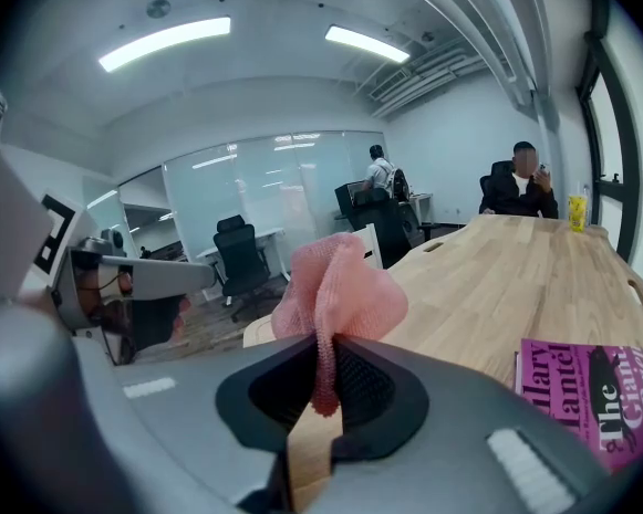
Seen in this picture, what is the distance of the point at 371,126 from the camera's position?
308.1 cm

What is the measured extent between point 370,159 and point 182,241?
3.930m

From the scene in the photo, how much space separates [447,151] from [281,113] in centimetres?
309.0

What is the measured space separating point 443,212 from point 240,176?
150.85 inches

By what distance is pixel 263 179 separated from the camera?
2549 mm

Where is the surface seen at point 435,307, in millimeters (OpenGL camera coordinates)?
(228, -104, -287)

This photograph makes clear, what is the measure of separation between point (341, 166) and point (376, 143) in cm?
120.3

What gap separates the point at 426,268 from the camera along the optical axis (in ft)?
1.455

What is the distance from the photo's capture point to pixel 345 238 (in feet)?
0.394

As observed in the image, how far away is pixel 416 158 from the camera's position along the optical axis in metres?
2.902

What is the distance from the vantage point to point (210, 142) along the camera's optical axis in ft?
6.748

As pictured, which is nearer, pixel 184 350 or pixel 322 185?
pixel 184 350

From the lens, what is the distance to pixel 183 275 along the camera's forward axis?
0.123m

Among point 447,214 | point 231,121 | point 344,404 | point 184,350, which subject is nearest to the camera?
point 344,404

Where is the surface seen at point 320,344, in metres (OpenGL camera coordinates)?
(-0.001, -0.054, -0.097)

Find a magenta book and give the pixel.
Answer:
(592, 398)

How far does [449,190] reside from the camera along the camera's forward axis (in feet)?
8.366

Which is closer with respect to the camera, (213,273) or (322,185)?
(213,273)

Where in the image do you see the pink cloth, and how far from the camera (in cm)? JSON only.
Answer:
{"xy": [333, 293], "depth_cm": 10.7}
